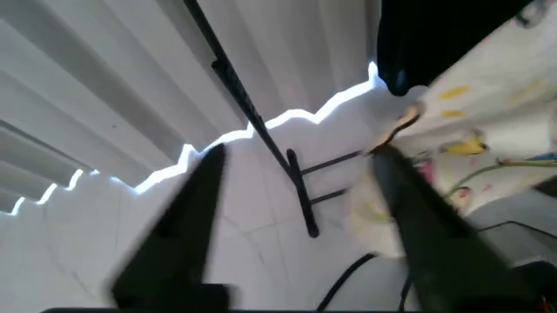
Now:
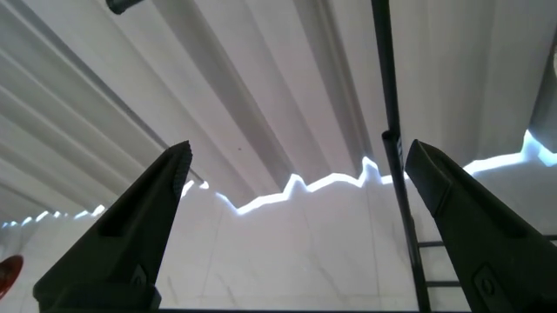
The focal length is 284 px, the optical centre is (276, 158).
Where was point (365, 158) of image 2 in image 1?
hidden
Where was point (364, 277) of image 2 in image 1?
[262, 214]
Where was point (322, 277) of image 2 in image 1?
[226, 225]
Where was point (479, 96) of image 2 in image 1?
[319, 31]
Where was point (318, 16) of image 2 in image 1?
out of view
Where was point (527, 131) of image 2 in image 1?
[368, 60]
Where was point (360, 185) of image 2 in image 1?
[248, 135]
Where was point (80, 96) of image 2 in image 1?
out of view
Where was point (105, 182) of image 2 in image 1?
out of view
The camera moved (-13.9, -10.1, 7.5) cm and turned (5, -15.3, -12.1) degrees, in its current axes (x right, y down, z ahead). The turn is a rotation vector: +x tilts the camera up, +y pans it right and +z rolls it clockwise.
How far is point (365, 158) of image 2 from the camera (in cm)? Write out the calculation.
In image 1: hidden, so can't triangulate
Estimated depth: about 124.5 cm
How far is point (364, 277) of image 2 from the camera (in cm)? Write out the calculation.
In image 1: (262, 214)
Lens distortion: small
With the camera's turn undone = (262, 214) rotated by (-5, 15.3, 12.1) degrees = (324, 245)
Shift in x = 324 - 364 = -40 px
Pixels from centre = 324 - 276 = 48 px
Depth = (focal length * move right - pixels from centre * move ahead) / shift = (284 * (-13.9) - 48 * 7.5) / (-40) = (-3947.6 - 360) / (-40) = -4307.6 / (-40) = 107.7 cm
